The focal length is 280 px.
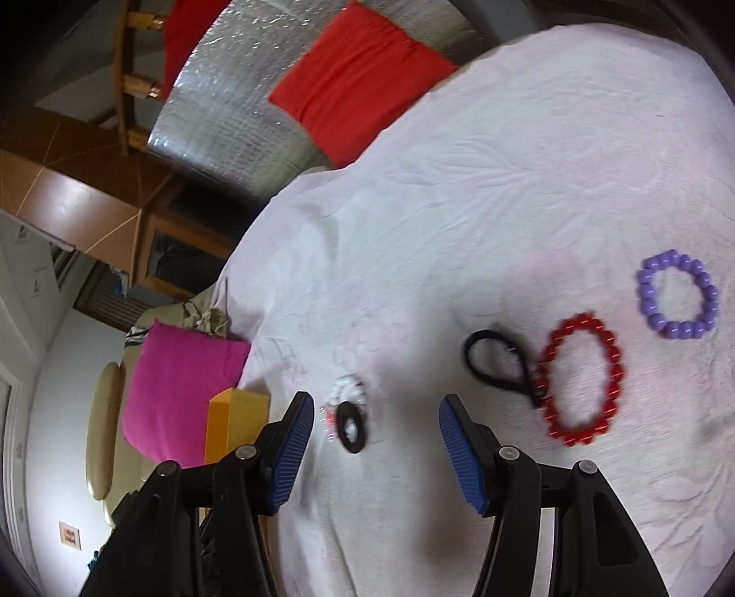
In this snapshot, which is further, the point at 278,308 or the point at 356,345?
the point at 278,308

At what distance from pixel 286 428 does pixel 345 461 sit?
0.181 metres

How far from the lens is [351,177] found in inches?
18.57

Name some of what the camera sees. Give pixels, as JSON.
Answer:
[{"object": "black hair tie", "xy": [496, 363]}, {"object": "purple bead bracelet", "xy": [678, 294]}, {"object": "beige sofa", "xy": [104, 432]}, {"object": "red bead bracelet", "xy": [581, 379]}]

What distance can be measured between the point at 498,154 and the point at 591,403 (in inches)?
9.07

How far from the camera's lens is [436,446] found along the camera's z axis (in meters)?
0.180

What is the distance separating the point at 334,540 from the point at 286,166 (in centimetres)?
105.2

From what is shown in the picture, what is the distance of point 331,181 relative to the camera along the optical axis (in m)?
0.513

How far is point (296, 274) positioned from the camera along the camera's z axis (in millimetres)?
510

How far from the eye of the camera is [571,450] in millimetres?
113

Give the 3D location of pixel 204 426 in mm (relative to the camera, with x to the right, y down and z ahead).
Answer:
(-377, 232, 524)

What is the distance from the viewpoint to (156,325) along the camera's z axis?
0.655m

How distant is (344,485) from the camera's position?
234 mm

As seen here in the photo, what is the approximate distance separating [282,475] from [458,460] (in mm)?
60

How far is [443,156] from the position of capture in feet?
0.923

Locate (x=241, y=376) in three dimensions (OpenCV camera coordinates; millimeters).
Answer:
(-292, 120, 578)

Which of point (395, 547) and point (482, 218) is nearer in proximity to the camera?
point (395, 547)

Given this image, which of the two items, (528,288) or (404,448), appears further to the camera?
(404,448)
